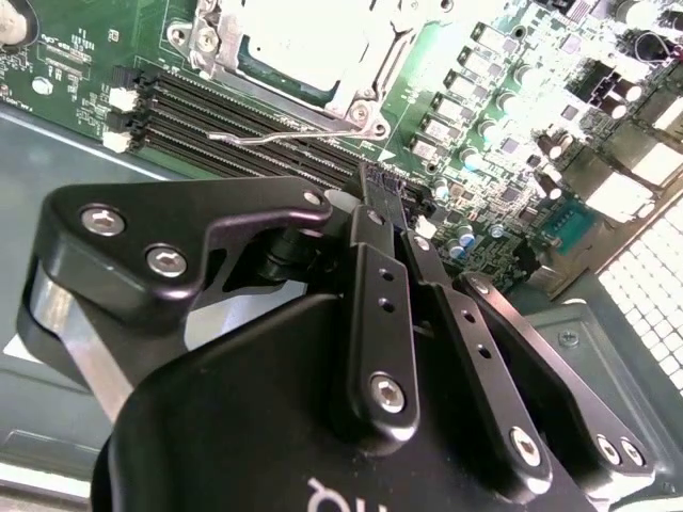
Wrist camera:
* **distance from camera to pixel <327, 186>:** 0.211 metres
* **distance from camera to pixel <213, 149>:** 0.202 metres
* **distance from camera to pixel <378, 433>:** 0.063 metres
